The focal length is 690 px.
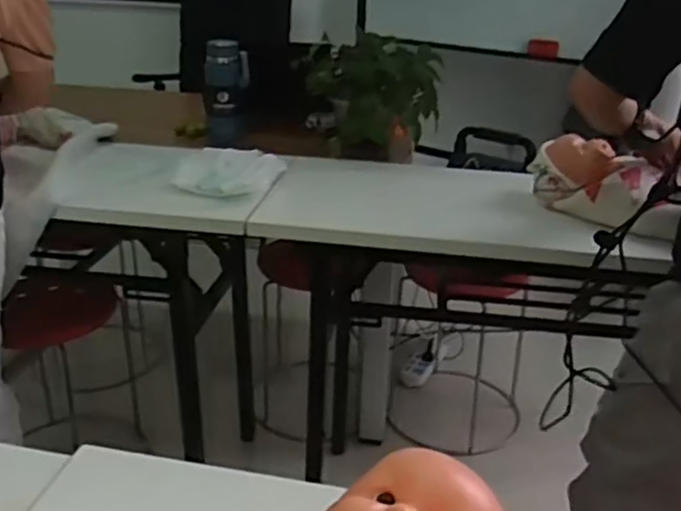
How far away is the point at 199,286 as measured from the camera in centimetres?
138.3

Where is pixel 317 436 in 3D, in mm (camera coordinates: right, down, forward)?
(-45, 348, 1332)

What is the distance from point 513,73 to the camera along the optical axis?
2.315m

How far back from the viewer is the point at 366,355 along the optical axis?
1719 millimetres

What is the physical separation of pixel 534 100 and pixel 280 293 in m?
1.062

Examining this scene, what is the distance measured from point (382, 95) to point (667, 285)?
0.742 metres

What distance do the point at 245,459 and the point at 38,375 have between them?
572mm

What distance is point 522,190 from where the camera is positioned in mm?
1303

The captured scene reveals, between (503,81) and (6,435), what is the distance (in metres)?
1.847

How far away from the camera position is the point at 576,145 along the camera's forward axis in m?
1.198

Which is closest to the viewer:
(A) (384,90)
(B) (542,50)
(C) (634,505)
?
(C) (634,505)

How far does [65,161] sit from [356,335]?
0.781 m

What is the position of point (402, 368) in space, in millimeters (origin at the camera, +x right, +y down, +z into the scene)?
(196, 359, 2198)

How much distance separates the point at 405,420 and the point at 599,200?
1162 mm

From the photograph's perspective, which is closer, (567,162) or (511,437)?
(567,162)

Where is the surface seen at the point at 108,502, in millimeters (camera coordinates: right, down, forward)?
(-184, 196, 549)

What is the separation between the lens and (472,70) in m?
2.401

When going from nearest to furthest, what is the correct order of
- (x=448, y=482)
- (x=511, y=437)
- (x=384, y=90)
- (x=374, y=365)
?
(x=448, y=482) < (x=384, y=90) < (x=374, y=365) < (x=511, y=437)

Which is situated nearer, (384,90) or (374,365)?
(384,90)

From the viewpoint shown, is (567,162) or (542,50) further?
(542,50)

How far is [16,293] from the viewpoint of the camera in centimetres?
158.5

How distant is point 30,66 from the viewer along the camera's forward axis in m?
1.250

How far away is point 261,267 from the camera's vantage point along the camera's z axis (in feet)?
5.606
